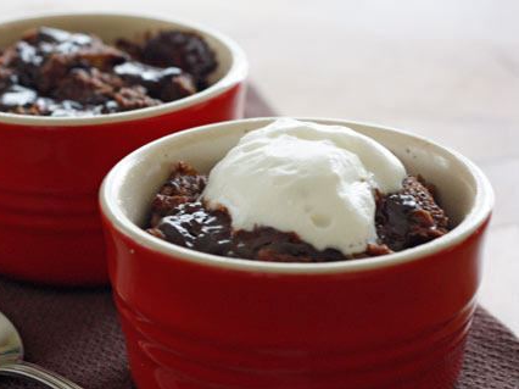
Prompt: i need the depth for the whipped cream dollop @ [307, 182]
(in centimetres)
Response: The camera is 33.5cm from the whipped cream dollop @ [307, 182].

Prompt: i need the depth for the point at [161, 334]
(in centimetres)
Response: 33.0cm.

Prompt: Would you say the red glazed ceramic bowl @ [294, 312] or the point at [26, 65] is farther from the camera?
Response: The point at [26, 65] is deeper.

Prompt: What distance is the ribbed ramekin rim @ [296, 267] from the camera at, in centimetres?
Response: Approximately 30.7cm.

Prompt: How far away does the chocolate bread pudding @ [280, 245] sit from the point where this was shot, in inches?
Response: I'd say 12.9in.

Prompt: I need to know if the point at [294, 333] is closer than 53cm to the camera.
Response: yes

